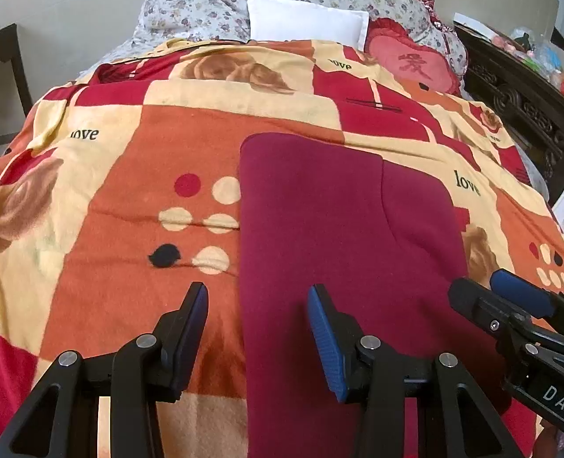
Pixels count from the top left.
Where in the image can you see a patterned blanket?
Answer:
<106, 211>
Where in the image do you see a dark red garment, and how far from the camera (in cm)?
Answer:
<331, 254>, 18 cm
